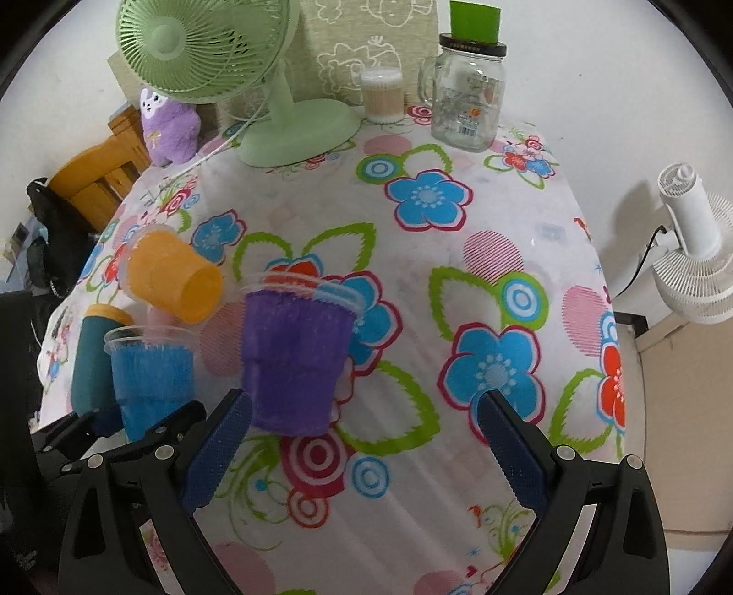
(1) For the orange cup at 164,273 and the purple cup at 298,319, whose distance to the camera is larger?
Solution: the orange cup
(2) will need to grip the purple cup at 298,319, how wide is it
Report lengths in centimetres.
Solution: approximately 5.7 centimetres
(3) Estimate how far the orange cup at 164,273 lies from the purple cup at 298,319 in the physical scene. Report lengths in centimetres.
Solution: approximately 13.3 centimetres
